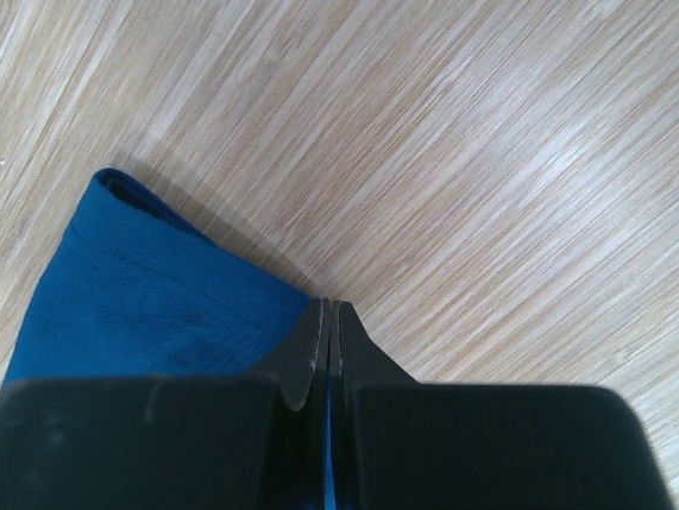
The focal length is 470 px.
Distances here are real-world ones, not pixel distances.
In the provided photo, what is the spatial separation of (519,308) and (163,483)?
137 mm

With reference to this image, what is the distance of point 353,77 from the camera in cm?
13.2

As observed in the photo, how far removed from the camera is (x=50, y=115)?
0.150 m

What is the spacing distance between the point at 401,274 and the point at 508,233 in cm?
3.5

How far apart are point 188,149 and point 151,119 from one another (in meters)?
0.014

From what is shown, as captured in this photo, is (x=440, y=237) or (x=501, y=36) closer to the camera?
(x=501, y=36)

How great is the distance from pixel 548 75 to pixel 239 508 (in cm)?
13.1

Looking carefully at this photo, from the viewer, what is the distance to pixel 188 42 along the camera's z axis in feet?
0.444

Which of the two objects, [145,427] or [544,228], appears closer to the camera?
[145,427]

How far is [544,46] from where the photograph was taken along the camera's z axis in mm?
123

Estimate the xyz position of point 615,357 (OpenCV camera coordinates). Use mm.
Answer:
(90, 33, 150)

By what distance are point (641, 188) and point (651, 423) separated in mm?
83

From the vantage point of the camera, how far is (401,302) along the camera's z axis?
0.505 ft

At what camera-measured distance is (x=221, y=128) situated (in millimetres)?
143

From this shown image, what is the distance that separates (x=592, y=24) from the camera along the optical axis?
119 millimetres

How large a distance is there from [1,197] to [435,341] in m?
0.160

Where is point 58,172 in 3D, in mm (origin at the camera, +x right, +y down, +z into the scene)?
(-95, -28, 156)

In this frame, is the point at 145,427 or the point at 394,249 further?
the point at 394,249

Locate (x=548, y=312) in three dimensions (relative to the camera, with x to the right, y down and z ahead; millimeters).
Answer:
(67, 18, 148)

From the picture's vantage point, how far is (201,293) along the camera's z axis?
15.8 centimetres

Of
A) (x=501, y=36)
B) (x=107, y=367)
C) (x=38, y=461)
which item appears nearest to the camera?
(x=38, y=461)

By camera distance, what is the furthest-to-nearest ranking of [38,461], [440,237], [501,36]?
[440,237] > [501,36] > [38,461]

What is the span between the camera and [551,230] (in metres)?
0.139
